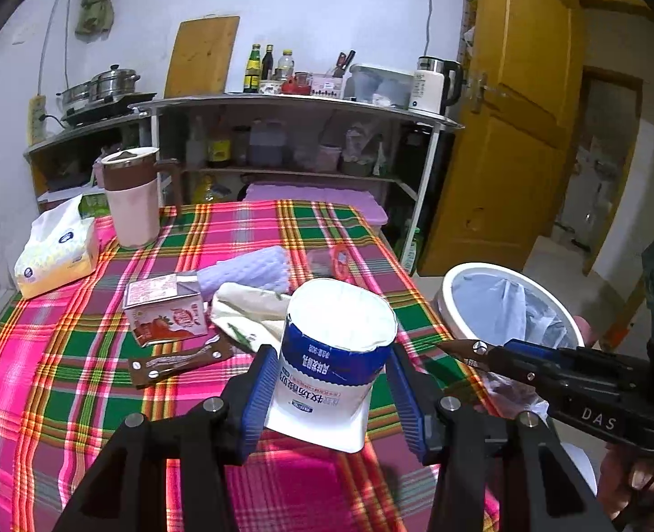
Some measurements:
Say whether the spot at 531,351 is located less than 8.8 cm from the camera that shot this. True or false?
false

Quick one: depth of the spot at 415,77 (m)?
The depth is 0.805 m.

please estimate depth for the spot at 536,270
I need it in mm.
It's roughly 1564 mm from the lens.

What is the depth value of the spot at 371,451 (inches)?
The depth is 6.5 in.

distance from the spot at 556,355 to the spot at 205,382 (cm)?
Straight line: 27.0 cm.

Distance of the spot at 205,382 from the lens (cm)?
19.7 cm.

